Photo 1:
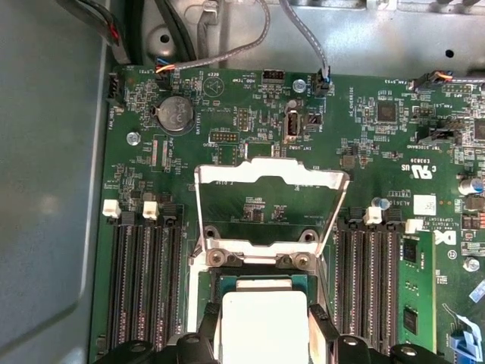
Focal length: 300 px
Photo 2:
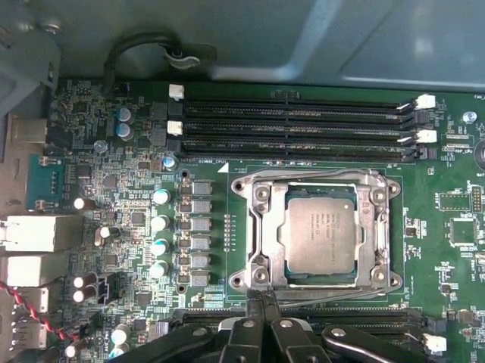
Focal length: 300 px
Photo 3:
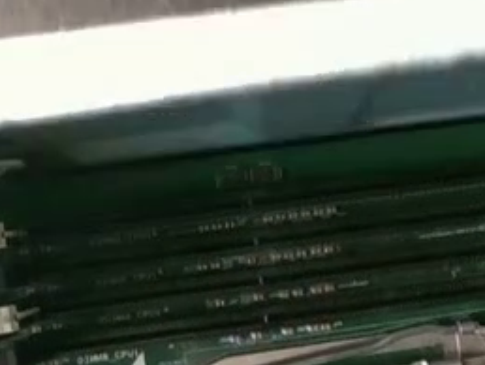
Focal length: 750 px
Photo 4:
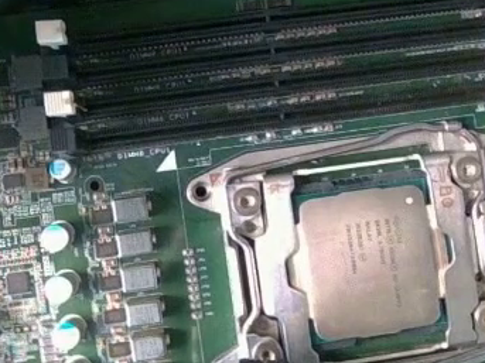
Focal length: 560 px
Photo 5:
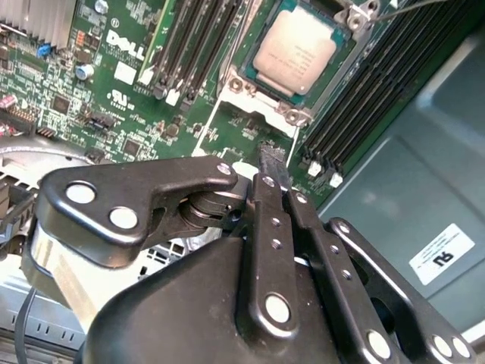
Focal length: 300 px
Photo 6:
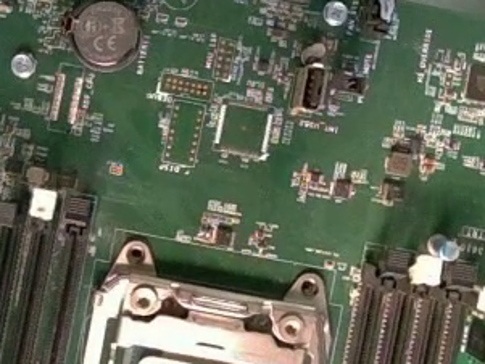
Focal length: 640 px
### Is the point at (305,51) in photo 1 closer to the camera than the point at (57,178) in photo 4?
no

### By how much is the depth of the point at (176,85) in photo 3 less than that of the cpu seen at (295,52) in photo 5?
13.9 cm

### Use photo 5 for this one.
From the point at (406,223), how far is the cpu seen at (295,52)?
approx. 12.4 cm

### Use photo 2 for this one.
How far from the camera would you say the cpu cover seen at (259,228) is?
approx. 17.2 cm

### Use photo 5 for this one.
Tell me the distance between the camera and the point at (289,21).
approx. 18.2 cm

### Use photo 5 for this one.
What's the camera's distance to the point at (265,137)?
approx. 23.1 cm

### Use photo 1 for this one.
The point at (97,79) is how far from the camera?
approx. 16.4 cm

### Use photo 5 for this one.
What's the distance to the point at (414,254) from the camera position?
approx. 15.7 cm

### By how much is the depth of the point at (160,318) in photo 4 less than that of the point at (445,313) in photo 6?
4.4 cm

